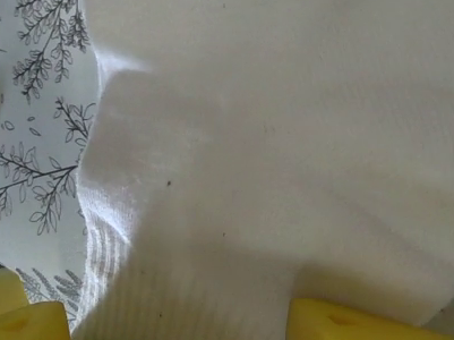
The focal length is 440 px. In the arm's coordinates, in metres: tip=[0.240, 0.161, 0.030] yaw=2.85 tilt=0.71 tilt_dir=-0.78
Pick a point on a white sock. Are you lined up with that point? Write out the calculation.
White sock: pixel (282, 108)
Where the gripper would land if it went straight down: (209, 299)
Offset right in the image ≈ 0.016 m
Offset up in the image ≈ 0.043 m
Image right, in the arm's axes = (cos(yaw), sin(yaw)) = (cos(2.85), sin(2.85)) = (-0.958, 0.287)
Image up, in the arm's axes = (-sin(yaw), cos(yaw)) = (-0.287, -0.958)
Move = offset right × image right + offset up × image up = 0.016 × (-0.958, 0.287) + 0.043 × (-0.287, -0.958) = (-0.028, -0.037) m
Target = tip + move = (0.240, 0.161) + (-0.028, -0.037) = (0.212, 0.124) m
Length of the move = √((-0.028)² + (-0.037)²) = 0.046 m
Lined up (within 0.02 m)? 0.046 ≥ 0.02, so no
